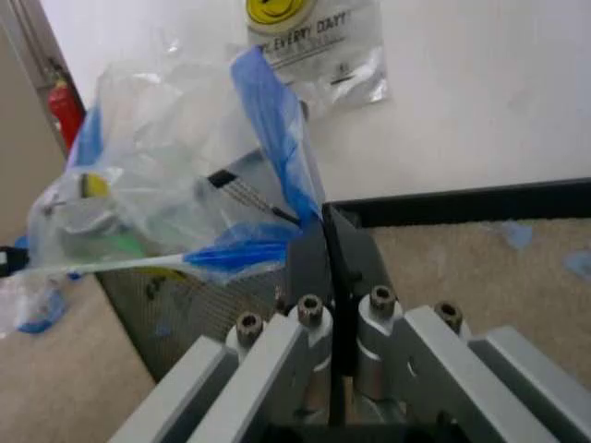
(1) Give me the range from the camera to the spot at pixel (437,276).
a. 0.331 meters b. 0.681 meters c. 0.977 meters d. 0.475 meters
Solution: d. 0.475 meters
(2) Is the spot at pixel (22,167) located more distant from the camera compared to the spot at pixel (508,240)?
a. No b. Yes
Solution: b. Yes
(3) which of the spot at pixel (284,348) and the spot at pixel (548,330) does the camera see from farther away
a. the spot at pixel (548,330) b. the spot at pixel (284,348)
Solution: a. the spot at pixel (548,330)
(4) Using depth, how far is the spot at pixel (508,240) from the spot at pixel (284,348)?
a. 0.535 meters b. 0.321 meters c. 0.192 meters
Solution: a. 0.535 meters
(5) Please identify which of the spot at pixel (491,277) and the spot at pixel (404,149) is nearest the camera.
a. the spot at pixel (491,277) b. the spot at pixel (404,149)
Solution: a. the spot at pixel (491,277)
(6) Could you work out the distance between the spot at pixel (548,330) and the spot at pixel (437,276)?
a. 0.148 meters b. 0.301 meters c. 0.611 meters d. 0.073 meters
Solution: a. 0.148 meters
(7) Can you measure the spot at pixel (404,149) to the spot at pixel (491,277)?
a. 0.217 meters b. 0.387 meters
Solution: a. 0.217 meters
